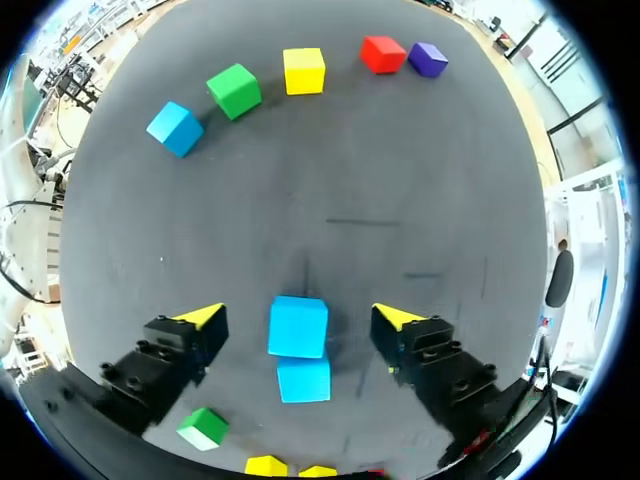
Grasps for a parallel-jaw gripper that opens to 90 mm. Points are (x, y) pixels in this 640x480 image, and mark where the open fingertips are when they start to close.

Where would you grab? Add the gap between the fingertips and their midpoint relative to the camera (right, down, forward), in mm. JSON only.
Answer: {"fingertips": [[208, 114], [265, 82]], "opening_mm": 53, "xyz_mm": [-56, -110, 139]}

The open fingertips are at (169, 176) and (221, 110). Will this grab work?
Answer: No

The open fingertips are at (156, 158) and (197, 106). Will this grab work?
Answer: Yes

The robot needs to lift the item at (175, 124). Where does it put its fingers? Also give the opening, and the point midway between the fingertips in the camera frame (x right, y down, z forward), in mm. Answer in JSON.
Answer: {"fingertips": [[156, 154], [207, 116]], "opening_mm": 53, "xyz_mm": [-101, -79, 135]}

